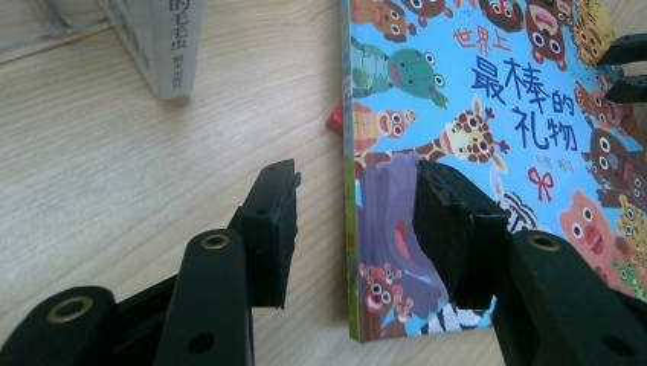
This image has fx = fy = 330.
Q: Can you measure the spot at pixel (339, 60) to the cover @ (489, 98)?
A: 3.8 in
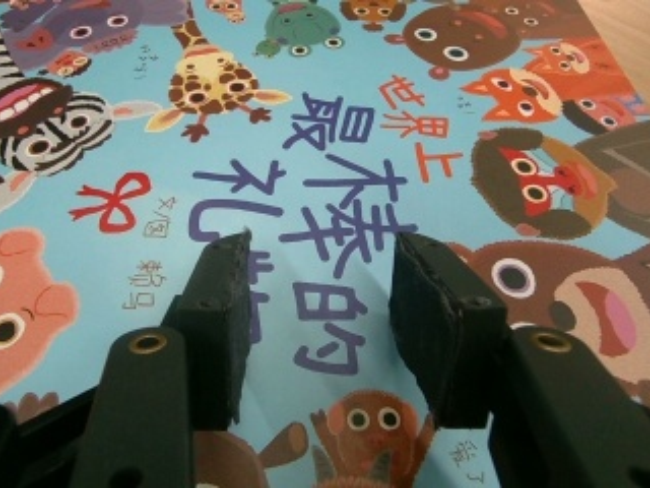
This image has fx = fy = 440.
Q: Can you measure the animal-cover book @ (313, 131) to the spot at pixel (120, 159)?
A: 2.5 in
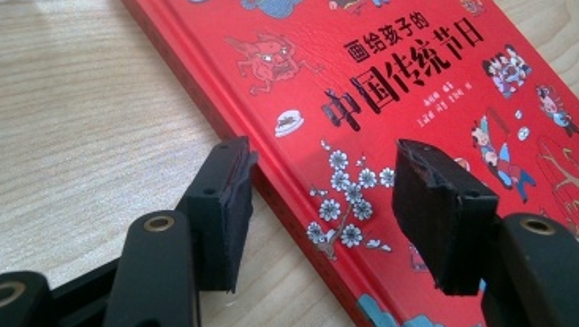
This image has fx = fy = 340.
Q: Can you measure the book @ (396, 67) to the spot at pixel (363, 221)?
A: 2.7 in
